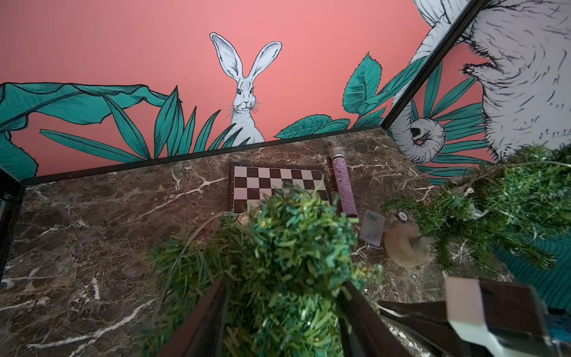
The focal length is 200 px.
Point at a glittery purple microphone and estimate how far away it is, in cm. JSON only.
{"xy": [337, 151], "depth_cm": 65.3}
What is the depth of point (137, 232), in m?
0.427
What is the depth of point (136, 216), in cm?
44.4
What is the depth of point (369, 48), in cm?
58.9
